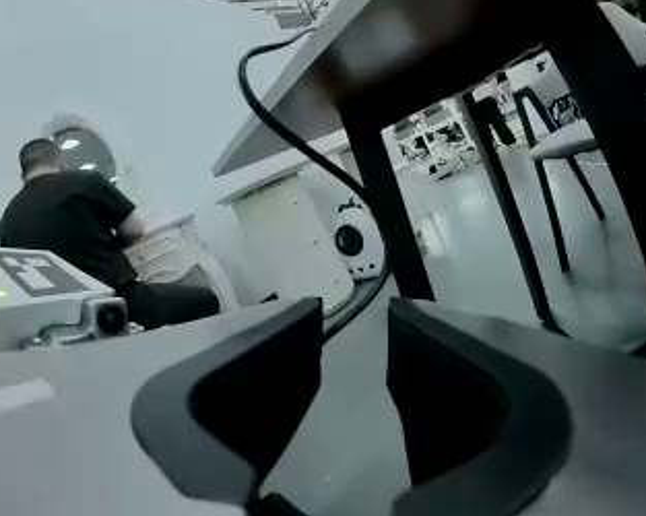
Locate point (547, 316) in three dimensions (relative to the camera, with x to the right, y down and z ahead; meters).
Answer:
(0.599, 0.200, 0.770)

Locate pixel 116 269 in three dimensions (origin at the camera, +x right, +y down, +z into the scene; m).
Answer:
(-0.683, 0.075, 0.995)

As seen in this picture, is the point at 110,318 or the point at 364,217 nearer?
the point at 110,318

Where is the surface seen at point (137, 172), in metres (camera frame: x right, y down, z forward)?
(-1.093, -0.430, 1.666)

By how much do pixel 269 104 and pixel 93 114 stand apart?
75.17 inches

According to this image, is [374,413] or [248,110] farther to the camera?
[248,110]

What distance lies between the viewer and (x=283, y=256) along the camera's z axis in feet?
5.139

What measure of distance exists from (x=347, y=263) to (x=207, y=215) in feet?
2.929

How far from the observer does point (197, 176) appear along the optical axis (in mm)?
1853

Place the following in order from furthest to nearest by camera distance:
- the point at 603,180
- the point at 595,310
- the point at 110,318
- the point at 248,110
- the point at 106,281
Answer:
the point at 248,110
the point at 603,180
the point at 106,281
the point at 595,310
the point at 110,318

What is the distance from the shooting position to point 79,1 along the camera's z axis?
4.340 feet

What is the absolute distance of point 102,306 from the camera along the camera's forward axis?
17.6 cm

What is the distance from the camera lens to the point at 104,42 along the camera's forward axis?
4.807 ft

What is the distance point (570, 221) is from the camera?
112.3 centimetres

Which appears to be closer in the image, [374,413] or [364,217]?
[374,413]

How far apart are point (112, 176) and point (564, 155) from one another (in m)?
2.096

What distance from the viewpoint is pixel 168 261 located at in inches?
55.34

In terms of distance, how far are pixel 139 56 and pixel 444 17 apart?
2.203 meters

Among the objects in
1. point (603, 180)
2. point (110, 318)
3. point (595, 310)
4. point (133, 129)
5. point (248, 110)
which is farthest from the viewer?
point (248, 110)

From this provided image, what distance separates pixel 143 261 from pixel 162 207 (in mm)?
522

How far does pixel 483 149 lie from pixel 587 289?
581 millimetres

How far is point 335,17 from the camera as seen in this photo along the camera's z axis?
144mm

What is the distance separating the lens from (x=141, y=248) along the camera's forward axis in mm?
1344
